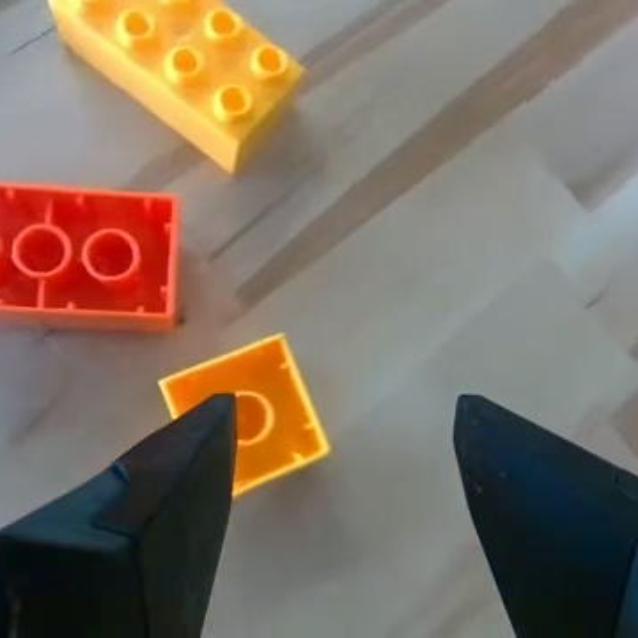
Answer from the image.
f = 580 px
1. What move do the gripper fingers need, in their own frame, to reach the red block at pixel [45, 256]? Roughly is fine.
To bring the fingertips to the red block at pixel [45, 256], the gripper must move 7cm left, 2cm up and 4cm forward.
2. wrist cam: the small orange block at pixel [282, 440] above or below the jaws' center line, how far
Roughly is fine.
In the gripper's frame, the small orange block at pixel [282, 440] sits relative to its pointing line, up or down, at 2cm down.
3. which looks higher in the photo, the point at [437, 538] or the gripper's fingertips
The gripper's fingertips are higher in the photo.
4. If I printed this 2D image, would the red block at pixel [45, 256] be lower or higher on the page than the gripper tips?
The red block at pixel [45, 256] is higher in the 2D image.
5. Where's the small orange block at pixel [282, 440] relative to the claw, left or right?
From the hand's current position, the small orange block at pixel [282, 440] is to the left.
